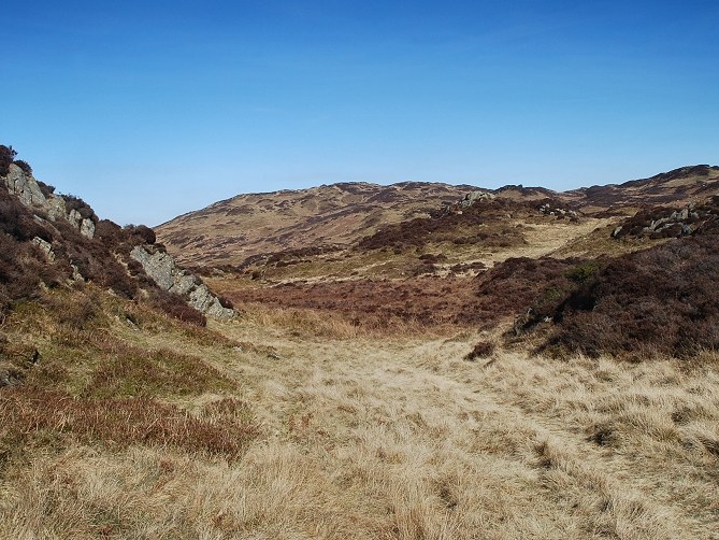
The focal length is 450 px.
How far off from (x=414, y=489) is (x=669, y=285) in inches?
507

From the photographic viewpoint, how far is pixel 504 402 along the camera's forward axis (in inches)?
435

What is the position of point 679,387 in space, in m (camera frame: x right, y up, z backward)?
(6.62, -2.43, -9.34)

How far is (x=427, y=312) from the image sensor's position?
2825cm

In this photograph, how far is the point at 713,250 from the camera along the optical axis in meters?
16.9

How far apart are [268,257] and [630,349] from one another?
216ft

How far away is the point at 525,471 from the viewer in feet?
22.1

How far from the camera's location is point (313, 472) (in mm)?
6189

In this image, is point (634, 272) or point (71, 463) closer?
point (71, 463)

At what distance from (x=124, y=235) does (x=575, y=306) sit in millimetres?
25238

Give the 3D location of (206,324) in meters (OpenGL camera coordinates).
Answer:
(-7.44, -2.65, -22.10)

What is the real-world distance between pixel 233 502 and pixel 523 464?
4.51 metres

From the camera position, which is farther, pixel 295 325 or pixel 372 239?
pixel 372 239

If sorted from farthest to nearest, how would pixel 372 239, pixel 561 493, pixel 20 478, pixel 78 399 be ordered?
pixel 372 239 > pixel 78 399 > pixel 561 493 > pixel 20 478

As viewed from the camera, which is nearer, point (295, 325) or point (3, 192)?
point (3, 192)

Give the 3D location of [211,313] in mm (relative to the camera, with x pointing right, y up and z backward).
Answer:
(-8200, -2410, -25076)

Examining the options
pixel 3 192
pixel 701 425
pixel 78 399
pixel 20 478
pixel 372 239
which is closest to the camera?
pixel 20 478

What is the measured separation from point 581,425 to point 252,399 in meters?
7.06

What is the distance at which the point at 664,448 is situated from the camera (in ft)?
22.7

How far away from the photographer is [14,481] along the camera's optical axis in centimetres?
490

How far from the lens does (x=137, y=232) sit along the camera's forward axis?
2833 cm

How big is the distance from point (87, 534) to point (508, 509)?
4.51 m

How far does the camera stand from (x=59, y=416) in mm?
6480
